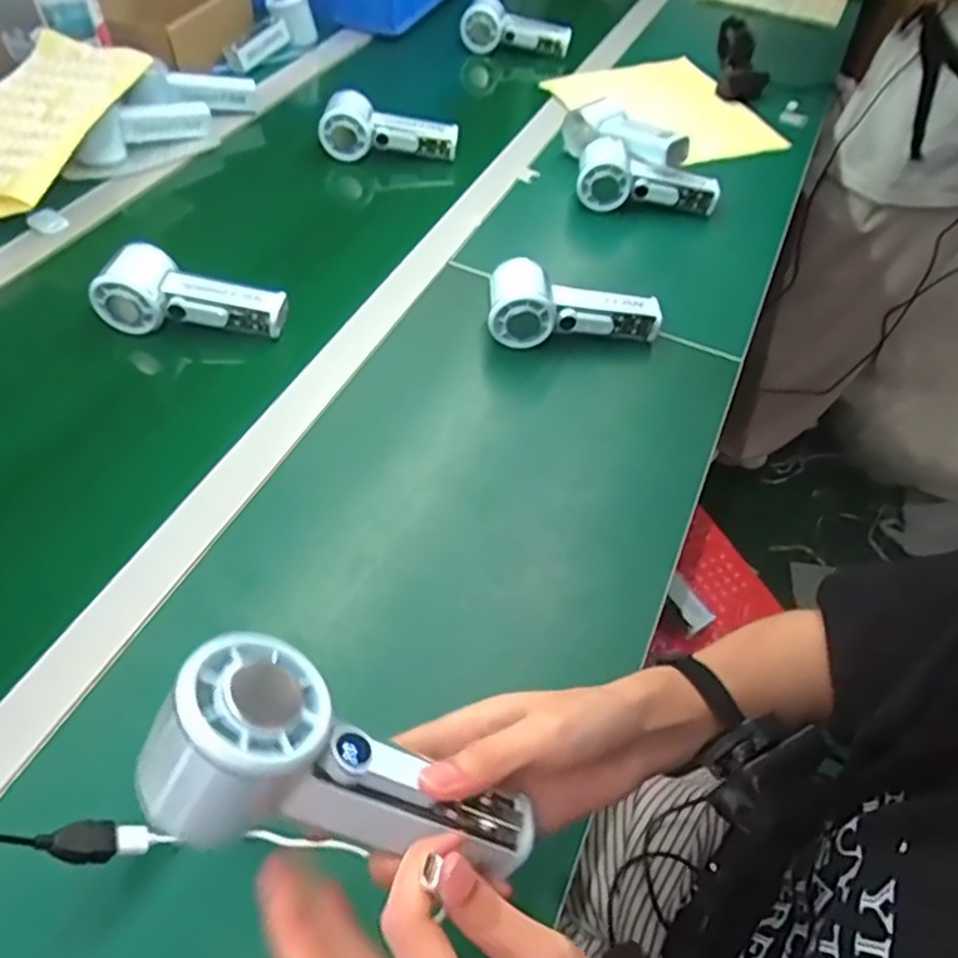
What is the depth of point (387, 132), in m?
0.79
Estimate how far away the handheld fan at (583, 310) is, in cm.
60.9
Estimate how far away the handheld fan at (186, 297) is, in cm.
60.6
